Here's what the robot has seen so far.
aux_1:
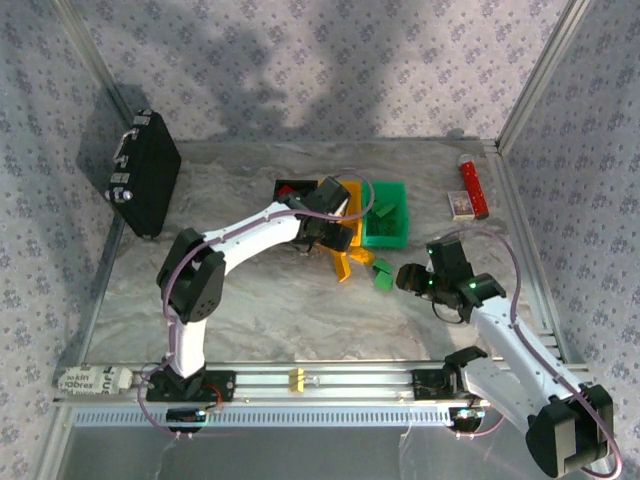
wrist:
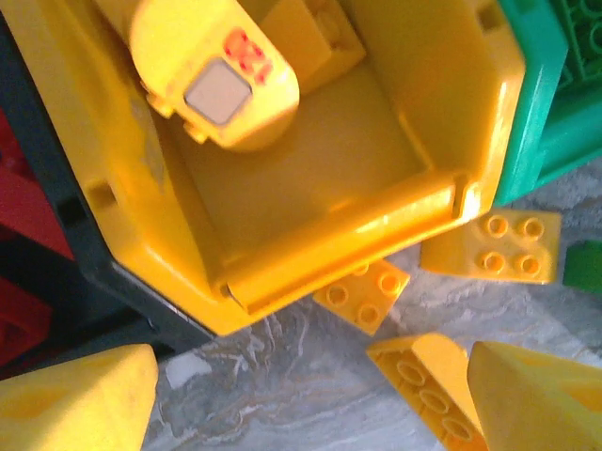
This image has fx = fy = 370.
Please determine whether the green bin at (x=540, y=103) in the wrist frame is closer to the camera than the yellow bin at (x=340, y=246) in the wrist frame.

yes

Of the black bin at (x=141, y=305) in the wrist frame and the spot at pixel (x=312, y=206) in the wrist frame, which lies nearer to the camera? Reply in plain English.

The black bin at (x=141, y=305) in the wrist frame, by the look of it.

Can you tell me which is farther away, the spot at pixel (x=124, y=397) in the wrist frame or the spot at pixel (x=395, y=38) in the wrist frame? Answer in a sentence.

My answer is the spot at pixel (x=395, y=38) in the wrist frame.

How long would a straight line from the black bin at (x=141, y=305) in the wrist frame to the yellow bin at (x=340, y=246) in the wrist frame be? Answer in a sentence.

It's about 2.7 inches.

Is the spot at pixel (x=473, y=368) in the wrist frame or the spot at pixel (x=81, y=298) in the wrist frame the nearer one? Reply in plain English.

The spot at pixel (x=473, y=368) in the wrist frame, it seems.

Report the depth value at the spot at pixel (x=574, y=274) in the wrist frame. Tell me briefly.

6.9 inches or so.

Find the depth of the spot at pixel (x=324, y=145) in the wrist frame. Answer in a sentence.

The camera is 6.8 inches from the spot at pixel (x=324, y=145) in the wrist frame.

